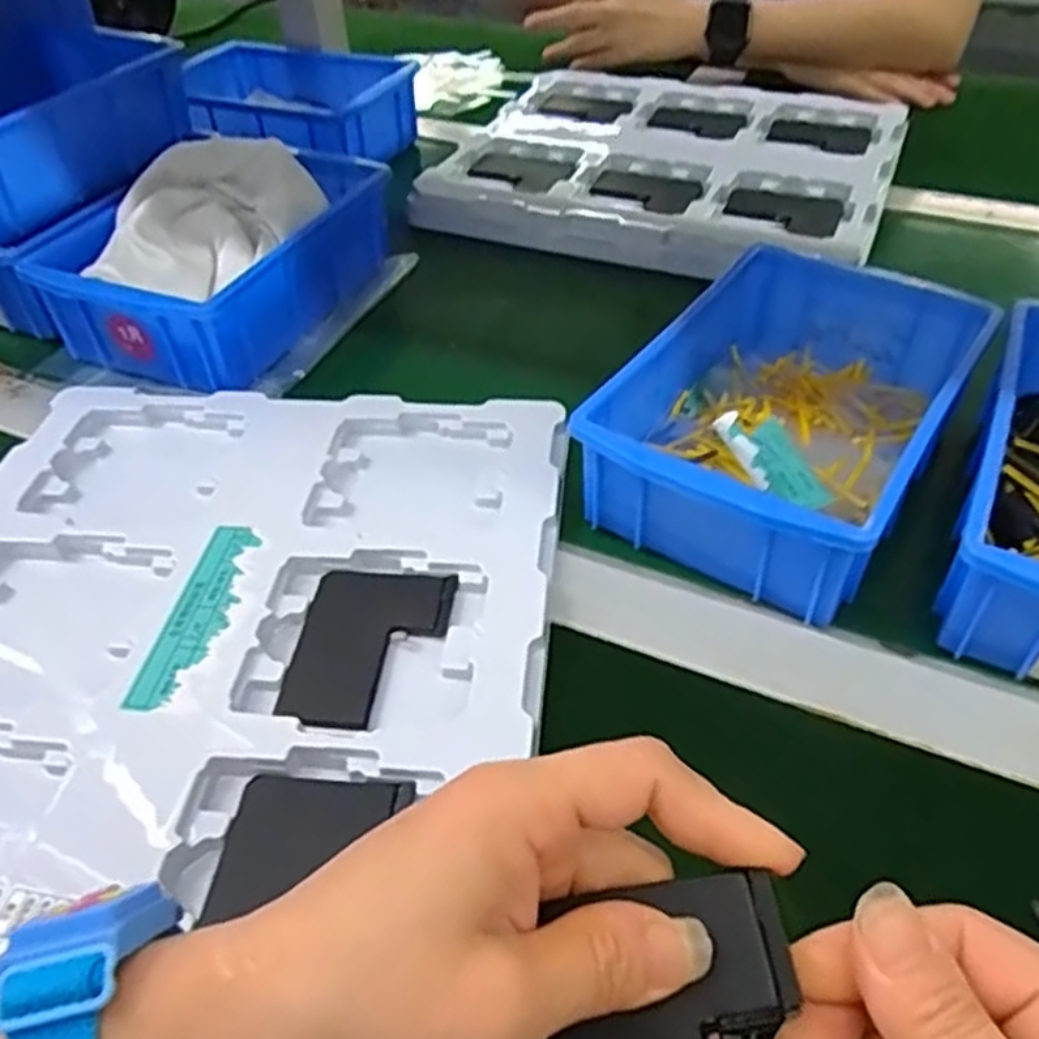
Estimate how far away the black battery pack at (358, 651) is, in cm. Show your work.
Endpoints: (394, 573), (337, 729)
Physical size ~ 6.9 cm
Size in pixels = sqrt((394 - 337)**2 + (729 - 573)**2) = 166 px
Focal length ~ 870 px
Distance = focal length * physical size / size in pixels = 870 * 6.9 / 166 = 36.2 cm
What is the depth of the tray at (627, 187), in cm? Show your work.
Endpoints: (422, 172), (879, 229)
Physical size ~ 36.4 cm
Size in pixels = sqrt((879 - 422)**2 + (229 - 172)**2) = 461 px
Distance = focal length * physical size / size in pixels = 870 * 36.4 / 461 = 68.7 cm
